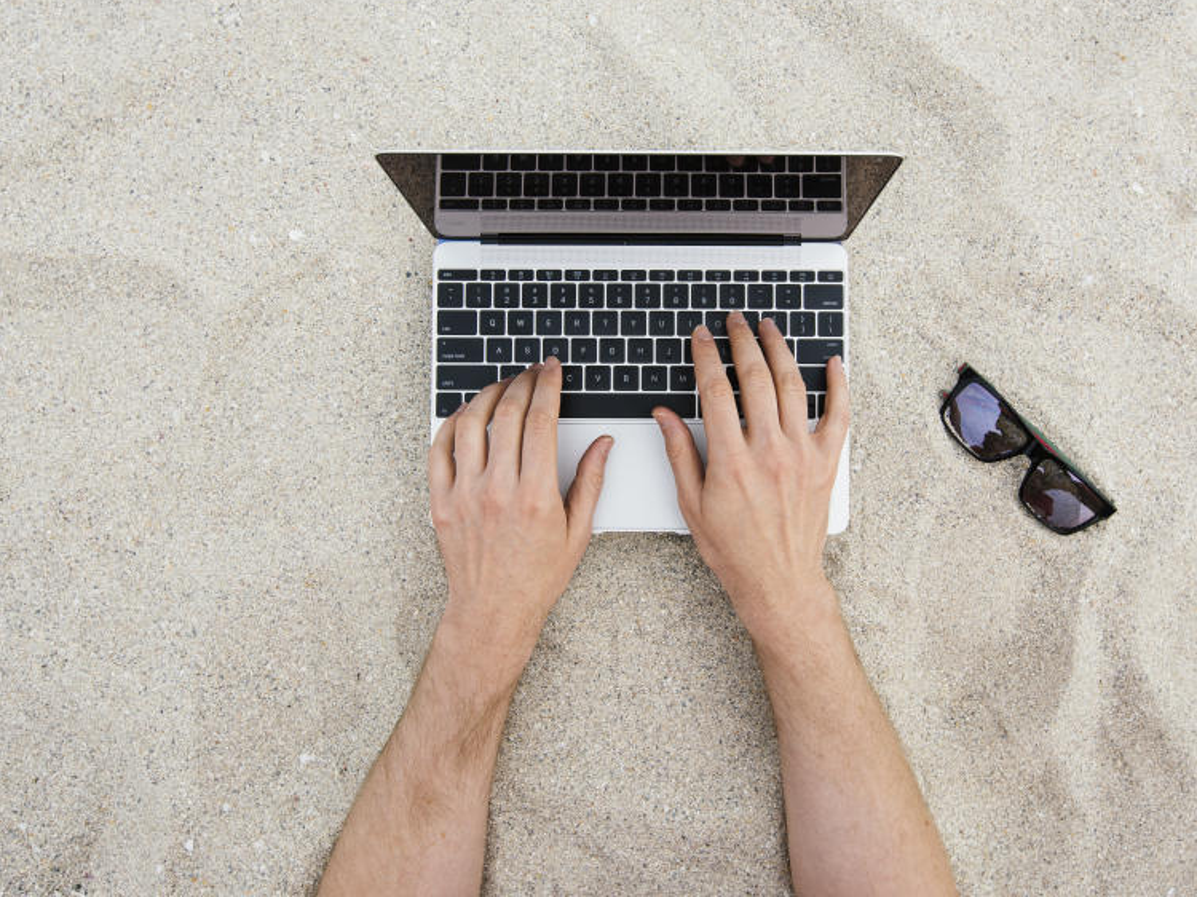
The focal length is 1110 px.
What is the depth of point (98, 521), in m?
0.779
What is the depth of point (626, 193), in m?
0.732
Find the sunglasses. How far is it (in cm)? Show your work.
Position in the image: (1022, 439)
Edges: (953, 388), (1094, 524)
Apparent size = √((1094 − 953)² + (524 − 388)²) = 196 px
Actual size ≈ 13.6 cm
Distance from the camera = focal length × actual size / apparent size = 1110 × 13.6 / 196 = 77.0 cm
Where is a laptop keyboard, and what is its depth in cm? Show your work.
Position in the image: (624, 332)
Edges: (439, 339), (841, 323)
Apparent size = √((841 − 439)² + (339 − 323)²) = 402 px
Actual size ≈ 26.3 cm
Distance from the camera = focal length × actual size / apparent size = 1110 × 26.3 / 402 = 72.6 cm
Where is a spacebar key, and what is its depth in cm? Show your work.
Position in the image: (623, 404)
Edges: (559, 406), (695, 399)
Apparent size = √((695 − 559)² + (406 − 399)²) = 136 px
Actual size ≈ 8.9 cm
Distance from the camera = focal length × actual size / apparent size = 1110 × 8.9 / 136 = 72.6 cm
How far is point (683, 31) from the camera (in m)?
0.784
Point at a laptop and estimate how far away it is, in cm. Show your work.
Position in the image: (632, 286)
Edges: (436, 291), (843, 281)
Apparent size = √((843 − 436)² + (291 − 281)²) = 407 px
Actual size ≈ 26.7 cm
Distance from the camera = focal length × actual size / apparent size = 1110 × 26.7 / 407 = 72.8 cm
